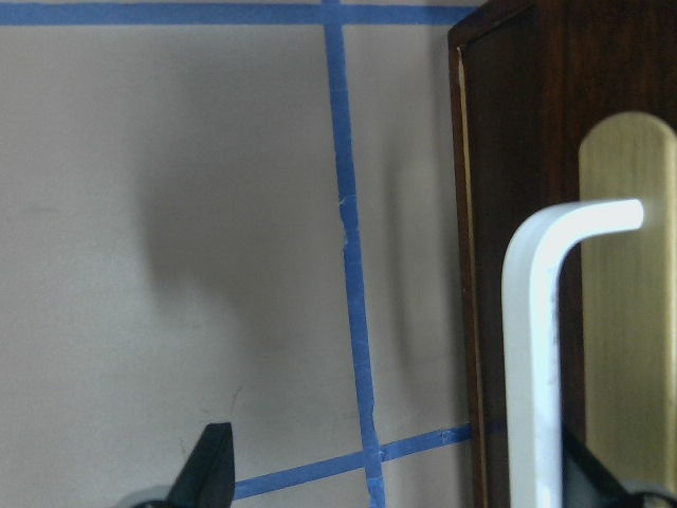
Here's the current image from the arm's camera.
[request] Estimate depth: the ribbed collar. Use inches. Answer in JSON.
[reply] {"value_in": null}
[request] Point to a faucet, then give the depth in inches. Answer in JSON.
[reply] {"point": null, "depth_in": null}
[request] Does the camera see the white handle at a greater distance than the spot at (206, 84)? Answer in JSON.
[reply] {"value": false}
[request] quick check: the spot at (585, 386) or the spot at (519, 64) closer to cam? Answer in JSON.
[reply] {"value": "spot at (585, 386)"}
